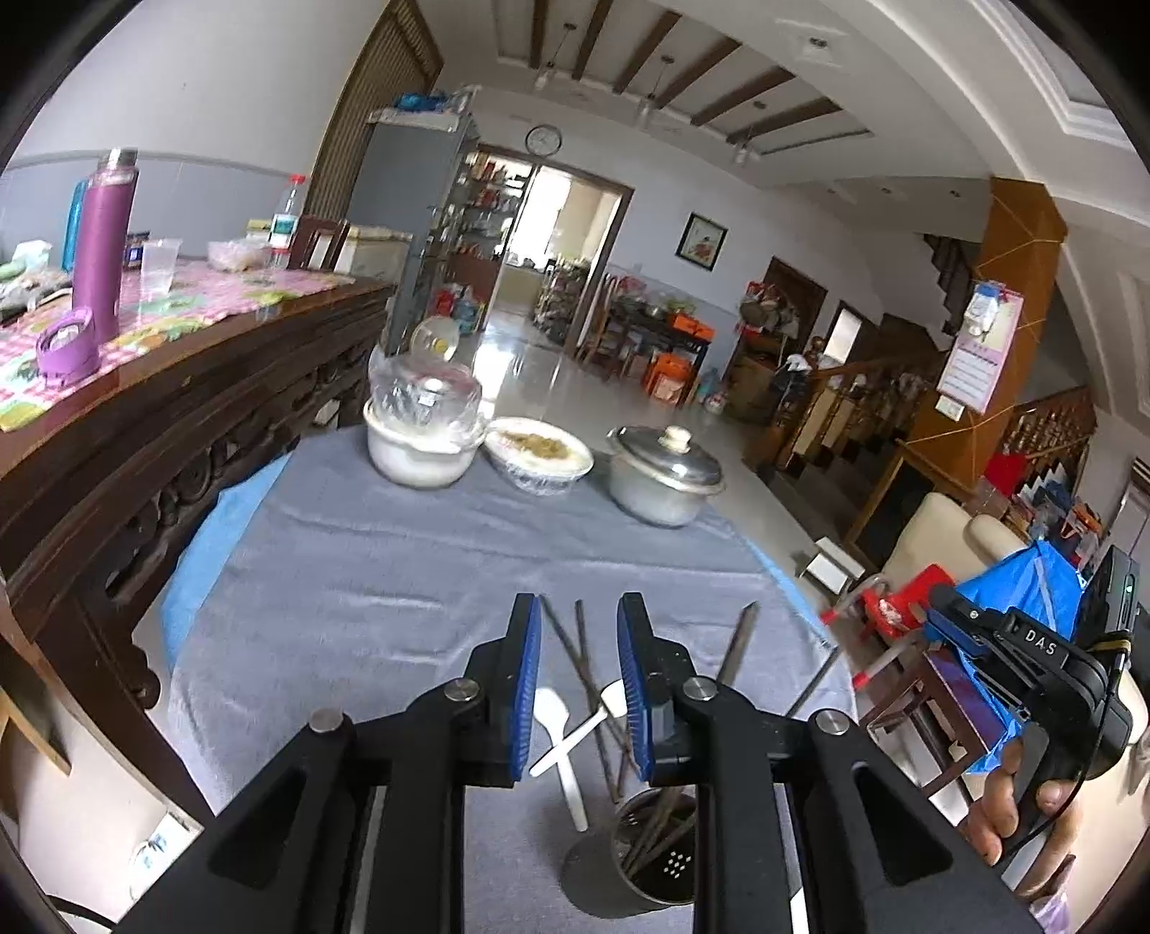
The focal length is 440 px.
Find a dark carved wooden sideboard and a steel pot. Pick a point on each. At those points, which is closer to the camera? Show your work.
Dark carved wooden sideboard: at (198, 439), depth: about 32.8 cm
Steel pot: at (665, 478), depth: about 66.3 cm
Comparison: 32.8 < 66.3
Answer: dark carved wooden sideboard
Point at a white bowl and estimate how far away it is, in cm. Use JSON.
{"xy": [409, 462], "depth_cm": 55.0}
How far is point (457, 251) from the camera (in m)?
4.00
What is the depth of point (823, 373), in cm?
289.9
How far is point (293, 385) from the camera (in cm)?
55.2
